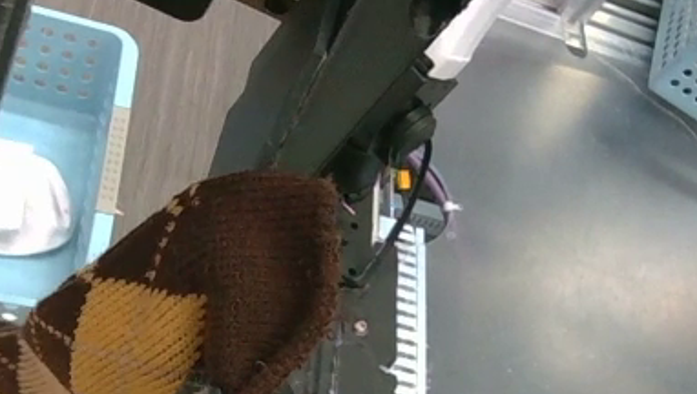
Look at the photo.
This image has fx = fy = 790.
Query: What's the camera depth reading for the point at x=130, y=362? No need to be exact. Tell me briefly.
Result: Approximately 6 inches.
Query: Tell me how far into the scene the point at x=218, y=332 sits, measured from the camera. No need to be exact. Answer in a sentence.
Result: That's 5 inches.
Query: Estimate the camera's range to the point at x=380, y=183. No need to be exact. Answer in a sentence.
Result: It's roughly 25 inches from the lens.
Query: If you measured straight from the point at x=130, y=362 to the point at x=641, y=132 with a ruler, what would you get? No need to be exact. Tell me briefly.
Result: Around 30 inches.
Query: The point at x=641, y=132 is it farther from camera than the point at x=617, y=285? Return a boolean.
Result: True
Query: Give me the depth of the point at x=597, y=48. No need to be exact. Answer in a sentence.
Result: The camera is 34 inches from the point at x=597, y=48.
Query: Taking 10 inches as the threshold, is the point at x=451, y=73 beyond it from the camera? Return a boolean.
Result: True
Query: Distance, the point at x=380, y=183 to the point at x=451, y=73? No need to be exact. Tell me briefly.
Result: Close to 6 inches.
